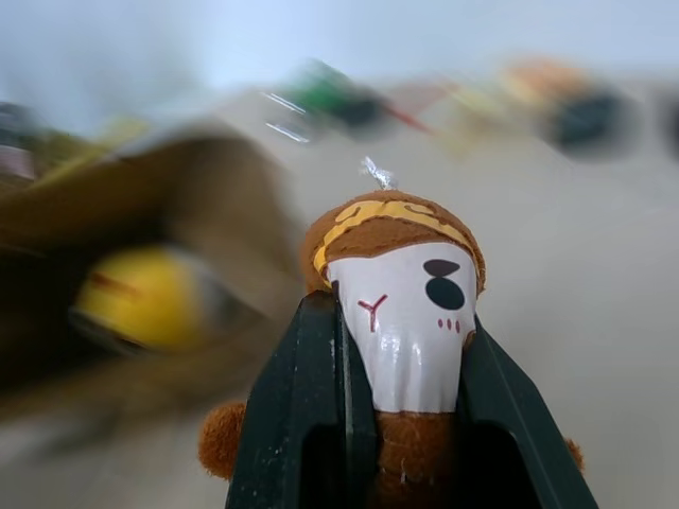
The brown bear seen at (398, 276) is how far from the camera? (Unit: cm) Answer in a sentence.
From the lens, the brown bear seen at (398, 276) is about 7.1 cm away.

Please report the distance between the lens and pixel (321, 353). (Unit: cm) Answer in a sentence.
The distance between the lens and pixel (321, 353) is 6.6 cm.

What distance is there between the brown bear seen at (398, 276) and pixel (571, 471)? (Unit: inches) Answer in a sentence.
A string stretched from the brown bear seen at (398, 276) to pixel (571, 471) would measure 1.4 in.

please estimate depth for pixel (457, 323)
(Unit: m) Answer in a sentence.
The range from the camera to pixel (457, 323) is 0.066 m.

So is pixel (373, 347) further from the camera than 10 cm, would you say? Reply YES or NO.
NO

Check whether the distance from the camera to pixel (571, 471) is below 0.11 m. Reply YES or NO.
YES

